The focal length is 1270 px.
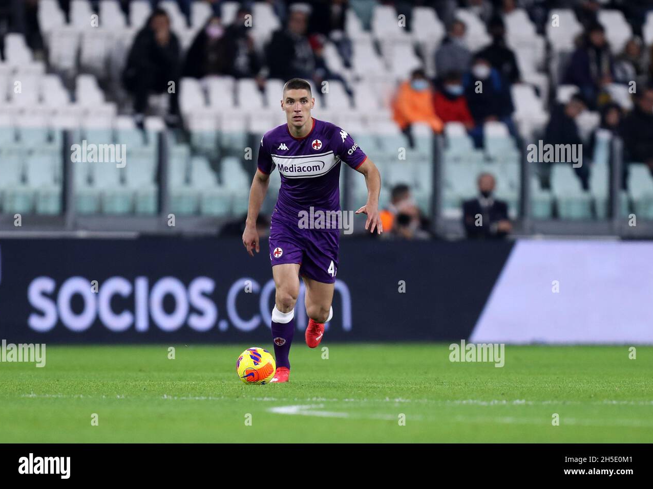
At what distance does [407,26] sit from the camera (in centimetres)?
2086

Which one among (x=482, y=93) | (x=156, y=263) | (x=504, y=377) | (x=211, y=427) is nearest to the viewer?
(x=211, y=427)

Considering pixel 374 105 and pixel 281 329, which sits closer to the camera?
pixel 281 329

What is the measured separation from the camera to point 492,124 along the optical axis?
57.1 feet

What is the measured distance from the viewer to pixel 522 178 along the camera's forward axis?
53.8ft

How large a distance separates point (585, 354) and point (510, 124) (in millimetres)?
4206

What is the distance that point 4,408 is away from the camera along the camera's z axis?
26.4ft

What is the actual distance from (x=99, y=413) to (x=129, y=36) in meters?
11.7

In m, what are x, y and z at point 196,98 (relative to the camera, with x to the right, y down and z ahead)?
(-1.82, -2.05, 17.83)

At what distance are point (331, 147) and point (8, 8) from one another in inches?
422

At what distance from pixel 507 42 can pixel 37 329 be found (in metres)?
9.62

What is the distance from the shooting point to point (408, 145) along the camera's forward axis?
16173 mm

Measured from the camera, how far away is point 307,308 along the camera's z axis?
10703mm

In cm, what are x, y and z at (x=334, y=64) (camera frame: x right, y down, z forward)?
(12, -279, 1958)

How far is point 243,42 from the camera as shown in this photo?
18484 millimetres

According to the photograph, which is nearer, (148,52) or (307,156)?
(307,156)

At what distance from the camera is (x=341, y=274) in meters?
16.0

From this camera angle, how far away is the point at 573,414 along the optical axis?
25.8ft

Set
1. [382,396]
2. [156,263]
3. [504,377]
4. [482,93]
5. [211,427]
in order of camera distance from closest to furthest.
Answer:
[211,427] → [382,396] → [504,377] → [156,263] → [482,93]

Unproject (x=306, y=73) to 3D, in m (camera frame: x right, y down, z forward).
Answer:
(-0.30, -2.49, 18.41)

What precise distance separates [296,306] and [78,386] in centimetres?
621

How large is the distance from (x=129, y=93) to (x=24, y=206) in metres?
3.05

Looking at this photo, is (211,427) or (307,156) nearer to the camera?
(211,427)
